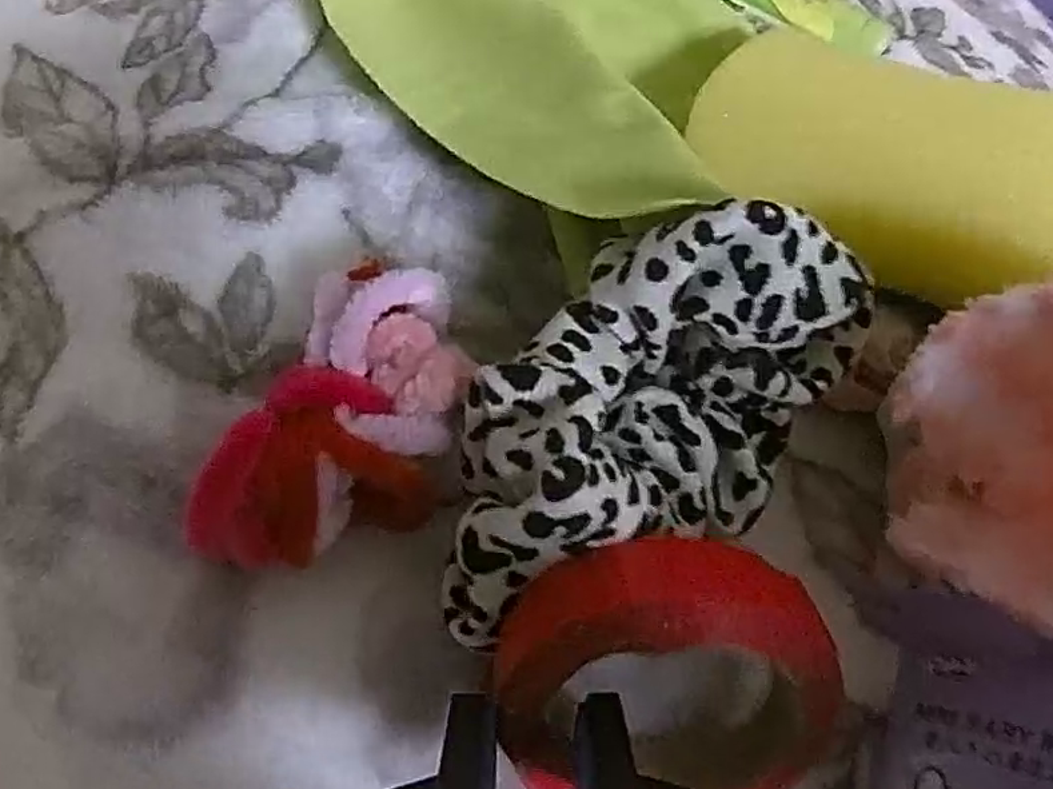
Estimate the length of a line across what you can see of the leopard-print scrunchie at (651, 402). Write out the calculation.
Actual span ≈ 8.6 cm
Edge pixels: (445, 618), (828, 235)
Span in the image = √((828 - 445)² + (618 - 235)²) = 542 px
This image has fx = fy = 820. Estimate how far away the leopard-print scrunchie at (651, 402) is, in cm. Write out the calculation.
Distance from the camera = focal length × actual span / span in the image = 820 × 8.6 / 542 = 13.0 cm
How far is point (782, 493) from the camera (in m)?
0.172
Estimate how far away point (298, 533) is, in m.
0.125
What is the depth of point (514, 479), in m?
0.118
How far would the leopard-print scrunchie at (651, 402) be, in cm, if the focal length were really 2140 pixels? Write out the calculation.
Distance from the camera = focal length × actual span / span in the image = 2140 × 8.6 / 542 = 34.0 cm
